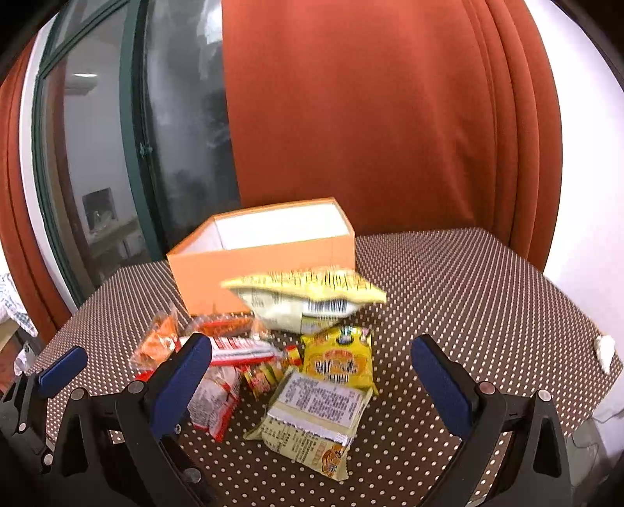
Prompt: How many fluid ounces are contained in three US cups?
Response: 24 US fluid ounces

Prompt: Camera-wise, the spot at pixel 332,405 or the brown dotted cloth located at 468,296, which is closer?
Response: Between the spot at pixel 332,405 and the brown dotted cloth located at 468,296, the one more in the foreground is the spot at pixel 332,405.

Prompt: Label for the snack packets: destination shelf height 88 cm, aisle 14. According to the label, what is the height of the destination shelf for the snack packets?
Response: 88 cm

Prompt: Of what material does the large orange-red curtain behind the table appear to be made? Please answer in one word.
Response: Fabric

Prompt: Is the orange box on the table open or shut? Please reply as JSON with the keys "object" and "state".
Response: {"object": "orange box", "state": "open"}

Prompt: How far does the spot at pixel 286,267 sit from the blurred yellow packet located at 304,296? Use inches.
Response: As the crow flies, the blurred yellow packet located at 304,296 to the spot at pixel 286,267 is 4.7 in.

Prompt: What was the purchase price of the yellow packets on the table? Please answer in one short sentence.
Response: The price cannot be determined from the photo.

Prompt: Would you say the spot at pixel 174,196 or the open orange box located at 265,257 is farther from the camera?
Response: Checking the spot at pixel 174,196 against the open orange box located at 265,257, the farther from the camera turns out to be the spot at pixel 174,196.

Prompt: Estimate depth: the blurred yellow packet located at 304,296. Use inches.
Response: The range from the camera to the blurred yellow packet located at 304,296 is 8.5 in.

